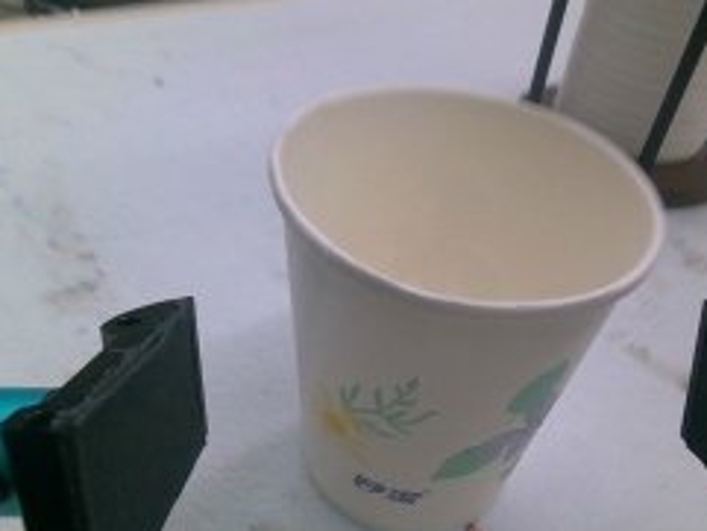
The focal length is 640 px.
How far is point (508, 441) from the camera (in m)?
0.124
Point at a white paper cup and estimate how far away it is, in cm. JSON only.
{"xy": [476, 218], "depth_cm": 15.0}
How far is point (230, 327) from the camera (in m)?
0.193
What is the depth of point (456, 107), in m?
0.139
